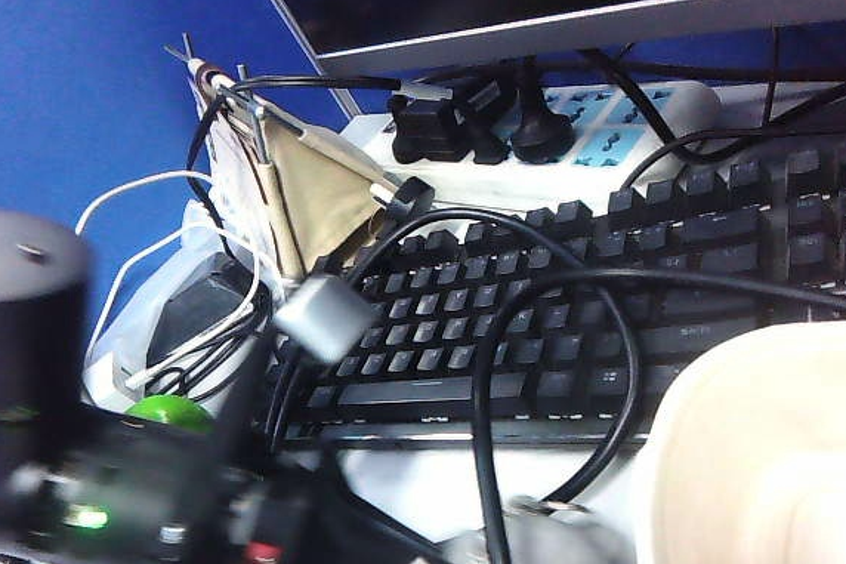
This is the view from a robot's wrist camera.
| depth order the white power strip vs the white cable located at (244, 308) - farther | the white cable |
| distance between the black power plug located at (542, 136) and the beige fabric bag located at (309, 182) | 159 mm |
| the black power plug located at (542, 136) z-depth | 414 mm |
